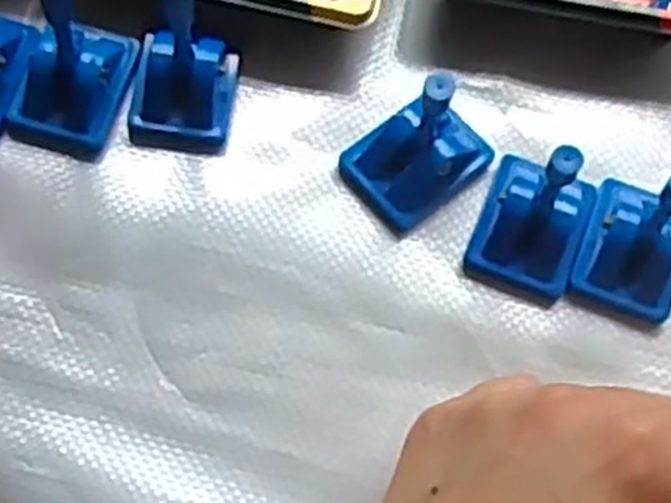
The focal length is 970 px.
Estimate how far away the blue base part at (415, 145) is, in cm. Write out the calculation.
Endpoints: (341, 180), (455, 80)
Real span ≈ 4.8 cm
Span in the image = √((455 - 341)² + (180 - 80)²) = 152 px
Depth = focal length × real span / span in the image = 970 × 4.8 / 152 = 30.6 cm
